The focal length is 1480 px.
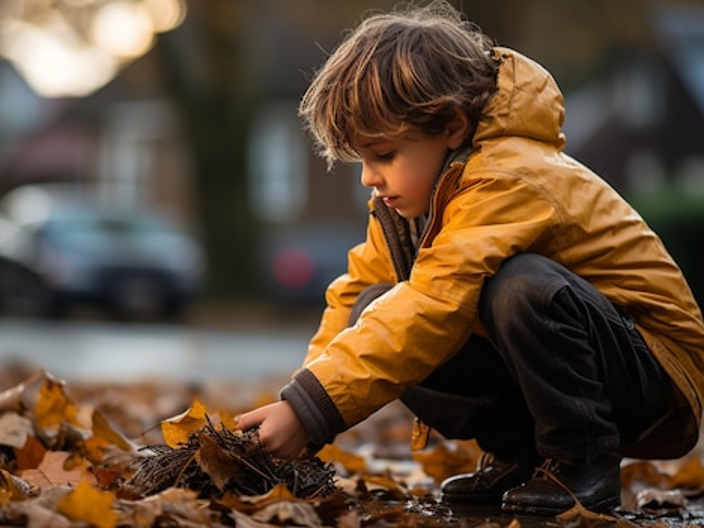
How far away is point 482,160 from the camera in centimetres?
350

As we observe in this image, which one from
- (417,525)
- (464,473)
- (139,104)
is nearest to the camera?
(417,525)

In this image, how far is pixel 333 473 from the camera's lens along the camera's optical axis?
11.3ft

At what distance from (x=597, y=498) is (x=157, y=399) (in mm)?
3659

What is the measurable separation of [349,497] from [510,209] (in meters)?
0.86

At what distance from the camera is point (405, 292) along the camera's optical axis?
134 inches

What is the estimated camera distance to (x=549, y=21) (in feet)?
78.9

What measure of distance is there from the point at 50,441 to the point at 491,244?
156 cm

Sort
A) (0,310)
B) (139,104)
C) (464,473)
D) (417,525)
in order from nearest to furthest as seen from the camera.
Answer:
(417,525) < (464,473) < (0,310) < (139,104)

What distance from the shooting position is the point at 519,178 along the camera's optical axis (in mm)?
3441

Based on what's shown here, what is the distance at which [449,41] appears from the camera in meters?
3.65

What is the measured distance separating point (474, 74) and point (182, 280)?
60.6 feet

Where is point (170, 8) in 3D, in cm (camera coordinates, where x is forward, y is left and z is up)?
(2270, 278, 392)

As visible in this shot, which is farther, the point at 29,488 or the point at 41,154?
the point at 41,154

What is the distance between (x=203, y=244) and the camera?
23754 mm

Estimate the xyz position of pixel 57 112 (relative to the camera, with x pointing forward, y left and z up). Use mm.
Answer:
(50008, 9927, 5129)

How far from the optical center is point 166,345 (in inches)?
579

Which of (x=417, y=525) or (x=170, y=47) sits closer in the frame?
(x=417, y=525)

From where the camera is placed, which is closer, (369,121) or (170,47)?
(369,121)

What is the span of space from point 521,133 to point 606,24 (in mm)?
20466

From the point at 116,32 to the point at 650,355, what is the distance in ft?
68.9

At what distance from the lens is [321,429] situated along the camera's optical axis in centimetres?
330

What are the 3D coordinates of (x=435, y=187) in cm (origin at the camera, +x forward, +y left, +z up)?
(355, -20, 18)
